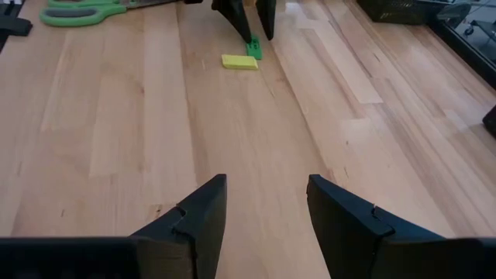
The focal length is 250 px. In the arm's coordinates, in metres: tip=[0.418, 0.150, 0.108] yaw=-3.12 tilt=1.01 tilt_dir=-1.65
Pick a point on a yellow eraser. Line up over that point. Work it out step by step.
Yellow eraser: at (242, 62)
Where the gripper would land: (236, 251)
Gap right in the image ≈ 0.001 m
Gap up in the image ≈ 0.236 m
Image right, in the arm's axes = (cos(yaw), sin(yaw)) = (cos(-3.12), sin(-3.12)) = (-1.000, -0.022)
Image up, in the arm's axes = (-sin(yaw), cos(yaw)) = (0.022, -1.000)
Move = gap right * image right + gap up * image up = 0.001 * (-1.000, -0.022) + 0.236 * (0.022, -1.000) = (0.004, -0.236) m
New position = tip + move = (0.418, 0.150) + (0.004, -0.236) = (0.422, -0.086) m
Length of the move = sqrt(0.004^2 + (-0.236)^2) = 0.236 m
Lined up to begin with (within 0.02 m)? 0.236 >= 0.02, so no
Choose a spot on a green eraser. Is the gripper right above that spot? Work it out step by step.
Green eraser: at (253, 50)
Where the gripper would land: (236, 251)
Gap right in the image ≈ 0.018 m
Gap up in the image ≈ 0.269 m
Image right, in the arm's axes = (cos(yaw), sin(yaw)) = (cos(-3.12), sin(-3.12)) = (-1.000, -0.022)
Image up, in the arm's axes = (-sin(yaw), cos(yaw)) = (0.022, -1.000)
Move = gap right * image right + gap up * image up = 0.018 * (-1.000, -0.022) + 0.269 * (0.022, -1.000) = (-0.012, -0.269) m
New position = tip + move = (0.418, 0.150) + (-0.012, -0.269) = (0.406, -0.119) m
Length of the move = sqrt((-0.012)^2 + (-0.269)^2) = 0.269 m
Lined up (within 0.02 m)? 0.269 >= 0.02, so no
